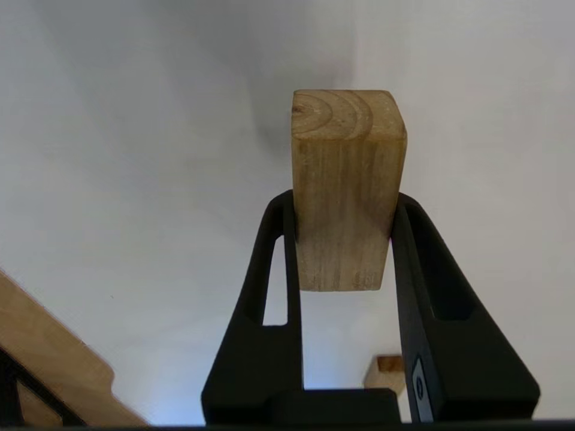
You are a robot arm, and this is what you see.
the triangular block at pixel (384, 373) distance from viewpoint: 0.31m.
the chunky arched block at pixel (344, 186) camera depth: 0.10m.
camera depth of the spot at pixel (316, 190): 0.10m.
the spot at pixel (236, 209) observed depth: 0.19m.
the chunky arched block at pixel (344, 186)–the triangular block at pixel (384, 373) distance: 0.25m.
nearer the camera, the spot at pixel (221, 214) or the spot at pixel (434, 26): The spot at pixel (434, 26).
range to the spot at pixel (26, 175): 0.17m.
